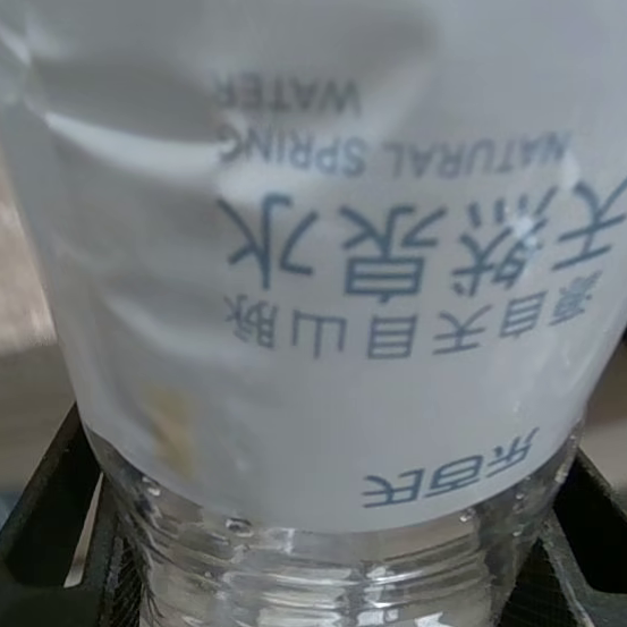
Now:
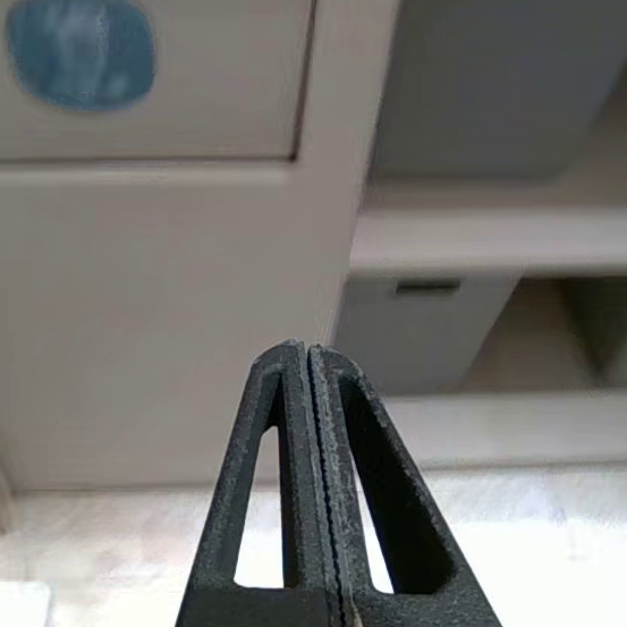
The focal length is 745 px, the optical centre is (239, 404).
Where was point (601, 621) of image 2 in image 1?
out of view
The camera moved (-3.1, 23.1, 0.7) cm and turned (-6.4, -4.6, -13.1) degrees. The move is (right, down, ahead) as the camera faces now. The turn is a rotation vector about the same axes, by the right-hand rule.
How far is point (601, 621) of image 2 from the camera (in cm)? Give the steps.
Same point in image 1: out of view, so can't triangulate
Estimated depth ≈ 96.4 cm
